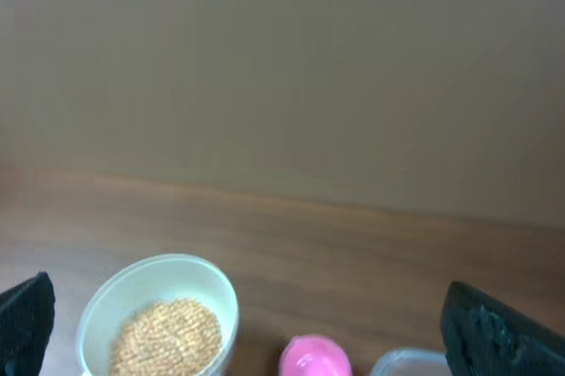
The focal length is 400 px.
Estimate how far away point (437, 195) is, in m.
0.630
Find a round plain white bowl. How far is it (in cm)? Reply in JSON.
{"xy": [174, 276], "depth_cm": 50.1}
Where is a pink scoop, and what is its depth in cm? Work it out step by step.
Position in the image: (312, 356)
Endpoints: (282, 355), (345, 355)
Span in the image = 345 - 282 = 63 px
Real span ≈ 7.0 cm
Depth = focal length · real span / span in the image = 400 · 7.0 / 63 = 44.4 cm
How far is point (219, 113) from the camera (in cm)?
65.8
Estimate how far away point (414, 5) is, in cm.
48.1
